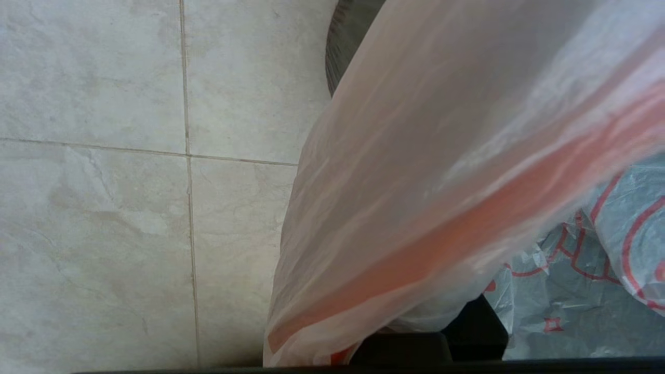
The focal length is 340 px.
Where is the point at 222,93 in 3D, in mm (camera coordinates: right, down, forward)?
(-98, -89, 305)

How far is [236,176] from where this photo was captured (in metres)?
0.349

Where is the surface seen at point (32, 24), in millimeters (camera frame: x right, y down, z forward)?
(-235, -132, 267)

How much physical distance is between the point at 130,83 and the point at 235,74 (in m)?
0.091

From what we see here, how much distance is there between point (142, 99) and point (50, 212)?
17.0 centimetres

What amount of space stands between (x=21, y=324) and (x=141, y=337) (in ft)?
0.452

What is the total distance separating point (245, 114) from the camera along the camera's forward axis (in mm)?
317

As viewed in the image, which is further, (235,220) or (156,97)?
(235,220)

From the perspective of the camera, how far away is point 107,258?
390 millimetres

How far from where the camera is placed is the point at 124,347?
0.476m

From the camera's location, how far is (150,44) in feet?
0.919

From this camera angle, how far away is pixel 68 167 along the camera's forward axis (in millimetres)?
327

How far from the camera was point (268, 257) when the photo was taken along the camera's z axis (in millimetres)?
416

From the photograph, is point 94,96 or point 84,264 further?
point 84,264

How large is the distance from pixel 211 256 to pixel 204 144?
147mm

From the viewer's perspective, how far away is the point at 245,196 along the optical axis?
1.192ft

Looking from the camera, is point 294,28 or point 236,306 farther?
point 236,306
